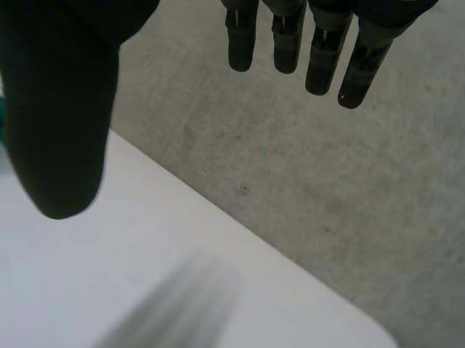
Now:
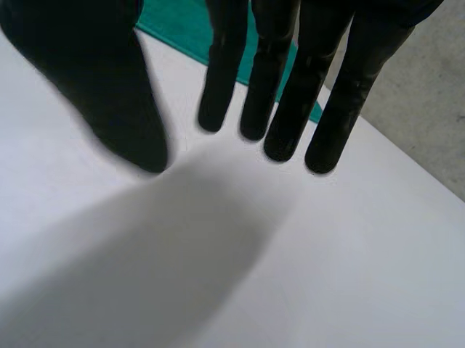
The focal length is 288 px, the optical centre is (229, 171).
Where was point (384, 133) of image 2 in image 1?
[273, 245]
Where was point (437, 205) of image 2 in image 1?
[322, 315]
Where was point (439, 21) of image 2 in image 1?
[294, 158]
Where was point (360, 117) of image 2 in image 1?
[251, 233]
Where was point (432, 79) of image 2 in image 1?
[300, 200]
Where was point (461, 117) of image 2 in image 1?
[327, 229]
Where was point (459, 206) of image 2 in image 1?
[342, 306]
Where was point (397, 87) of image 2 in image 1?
[276, 206]
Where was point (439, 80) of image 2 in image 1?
[305, 200]
